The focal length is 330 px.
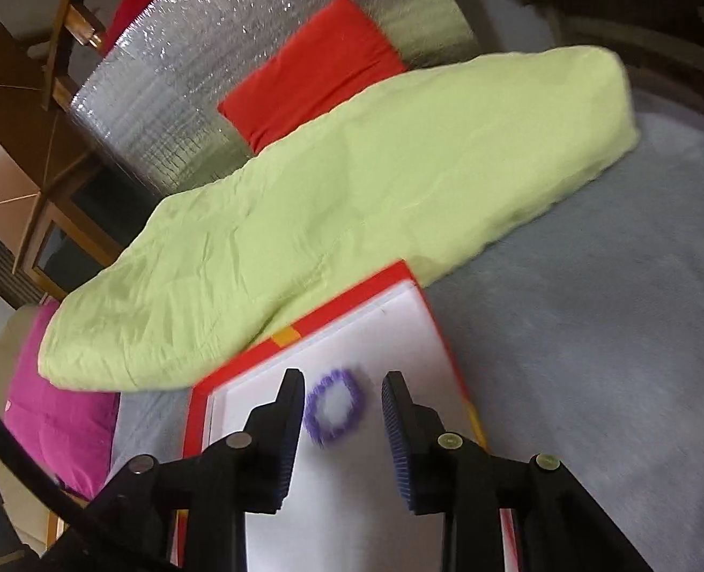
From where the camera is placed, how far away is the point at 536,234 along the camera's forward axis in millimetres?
237

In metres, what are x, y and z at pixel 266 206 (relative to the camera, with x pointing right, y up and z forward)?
(-0.090, 0.085, 0.334)

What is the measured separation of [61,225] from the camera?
62.6cm

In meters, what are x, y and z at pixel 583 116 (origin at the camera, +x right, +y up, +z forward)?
(0.186, 0.135, 0.188)

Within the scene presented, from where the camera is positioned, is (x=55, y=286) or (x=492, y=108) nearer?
(x=492, y=108)

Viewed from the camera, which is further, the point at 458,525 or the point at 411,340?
the point at 411,340

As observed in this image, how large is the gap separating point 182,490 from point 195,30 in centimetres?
87.4

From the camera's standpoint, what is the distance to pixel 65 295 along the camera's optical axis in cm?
82.3

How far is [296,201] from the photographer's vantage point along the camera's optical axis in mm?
316

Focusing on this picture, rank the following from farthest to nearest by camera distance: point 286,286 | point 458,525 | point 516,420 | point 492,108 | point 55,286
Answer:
1. point 55,286
2. point 286,286
3. point 492,108
4. point 516,420
5. point 458,525

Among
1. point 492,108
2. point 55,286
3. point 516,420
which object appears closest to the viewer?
point 516,420

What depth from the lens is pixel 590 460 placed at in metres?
0.125

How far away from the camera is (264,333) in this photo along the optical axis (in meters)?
0.314

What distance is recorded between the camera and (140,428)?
385 millimetres

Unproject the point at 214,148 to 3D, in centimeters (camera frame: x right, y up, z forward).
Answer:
(-36.6, 37.4, 77.8)

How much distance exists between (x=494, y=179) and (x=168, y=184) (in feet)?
2.998

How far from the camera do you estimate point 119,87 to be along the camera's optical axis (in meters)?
0.585

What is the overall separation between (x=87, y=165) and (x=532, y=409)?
1.124 meters

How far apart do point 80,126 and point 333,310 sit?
97.4 cm

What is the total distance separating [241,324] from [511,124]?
30.6 cm

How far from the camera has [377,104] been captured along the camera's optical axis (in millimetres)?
323

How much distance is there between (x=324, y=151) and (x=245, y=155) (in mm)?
580

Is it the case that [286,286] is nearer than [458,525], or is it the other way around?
[458,525]
